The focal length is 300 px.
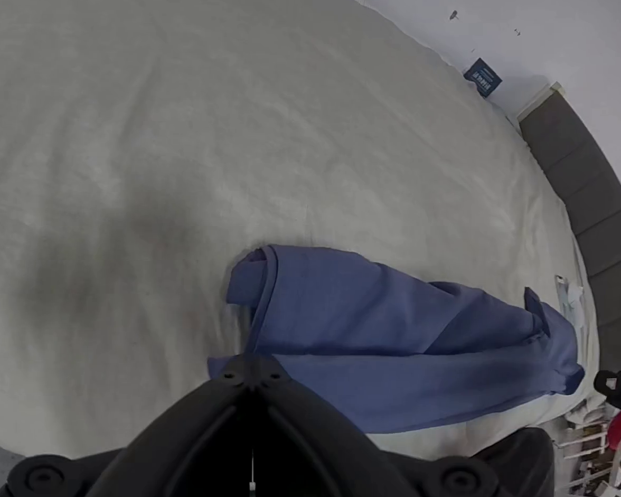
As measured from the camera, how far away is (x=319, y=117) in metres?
0.288

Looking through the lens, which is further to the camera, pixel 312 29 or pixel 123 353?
pixel 312 29

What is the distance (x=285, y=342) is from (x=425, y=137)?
1.222 feet

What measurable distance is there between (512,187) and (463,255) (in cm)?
41.9

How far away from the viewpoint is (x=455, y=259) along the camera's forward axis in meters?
0.328

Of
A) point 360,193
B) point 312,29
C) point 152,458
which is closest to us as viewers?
point 152,458

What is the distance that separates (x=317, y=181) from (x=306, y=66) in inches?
7.02

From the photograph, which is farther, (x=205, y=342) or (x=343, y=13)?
(x=343, y=13)

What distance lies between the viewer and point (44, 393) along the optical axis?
0.324 ft

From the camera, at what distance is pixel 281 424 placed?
0.236ft

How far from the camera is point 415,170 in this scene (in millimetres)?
350

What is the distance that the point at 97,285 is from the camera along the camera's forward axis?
13.1cm

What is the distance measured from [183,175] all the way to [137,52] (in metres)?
0.146

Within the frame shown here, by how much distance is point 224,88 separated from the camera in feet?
0.768

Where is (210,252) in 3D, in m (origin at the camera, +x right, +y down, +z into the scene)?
(-0.060, 0.003, 0.175)

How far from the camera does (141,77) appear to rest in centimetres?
19.2

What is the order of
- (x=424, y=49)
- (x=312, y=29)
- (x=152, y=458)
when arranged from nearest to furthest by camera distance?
1. (x=152, y=458)
2. (x=312, y=29)
3. (x=424, y=49)

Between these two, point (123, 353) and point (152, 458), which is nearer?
point (152, 458)

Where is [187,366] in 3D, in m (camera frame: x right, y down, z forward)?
(-0.064, 0.066, 0.146)

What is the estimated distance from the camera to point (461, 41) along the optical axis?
95.3 cm

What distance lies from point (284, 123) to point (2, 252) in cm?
24.0

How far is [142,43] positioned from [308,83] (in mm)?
184

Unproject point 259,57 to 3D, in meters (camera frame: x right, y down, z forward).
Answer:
(-0.049, -0.210, 0.282)
